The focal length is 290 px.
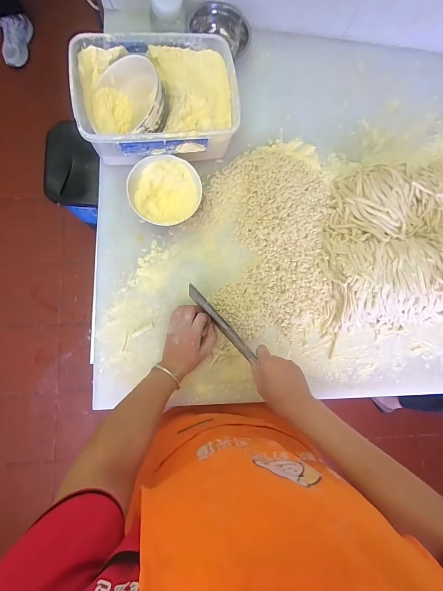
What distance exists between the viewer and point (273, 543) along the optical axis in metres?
0.208

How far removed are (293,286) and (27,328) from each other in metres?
1.249

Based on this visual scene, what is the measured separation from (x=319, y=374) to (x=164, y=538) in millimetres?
515

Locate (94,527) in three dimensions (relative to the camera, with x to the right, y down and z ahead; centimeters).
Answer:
(-11.2, 20.6, 25.7)

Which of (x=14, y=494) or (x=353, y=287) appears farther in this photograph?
(x=14, y=494)

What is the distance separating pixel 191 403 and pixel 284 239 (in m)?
0.402

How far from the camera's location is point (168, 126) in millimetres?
566

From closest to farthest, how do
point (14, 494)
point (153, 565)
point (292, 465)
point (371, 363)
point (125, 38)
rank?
point (153, 565)
point (292, 465)
point (125, 38)
point (371, 363)
point (14, 494)

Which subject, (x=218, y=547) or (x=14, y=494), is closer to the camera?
(x=218, y=547)

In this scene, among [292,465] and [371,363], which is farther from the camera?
[371,363]

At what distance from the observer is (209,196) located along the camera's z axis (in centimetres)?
64.0

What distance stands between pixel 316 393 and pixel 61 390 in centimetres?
114.3

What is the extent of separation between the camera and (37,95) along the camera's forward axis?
4.436 ft

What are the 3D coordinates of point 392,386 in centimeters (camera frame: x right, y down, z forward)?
(39.4, 20.8, 66.7)

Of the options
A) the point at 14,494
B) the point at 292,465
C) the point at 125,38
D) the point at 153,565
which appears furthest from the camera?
the point at 14,494

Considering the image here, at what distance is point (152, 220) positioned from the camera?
0.569 meters

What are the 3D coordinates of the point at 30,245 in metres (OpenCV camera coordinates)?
(-0.897, -0.235, 1.367)

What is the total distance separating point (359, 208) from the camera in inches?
25.27

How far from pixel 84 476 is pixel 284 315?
17.74 inches

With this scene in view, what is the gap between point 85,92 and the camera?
0.565 metres

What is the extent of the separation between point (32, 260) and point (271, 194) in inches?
48.72

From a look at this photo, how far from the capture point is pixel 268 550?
0.204 m

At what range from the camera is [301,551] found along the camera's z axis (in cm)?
20.2
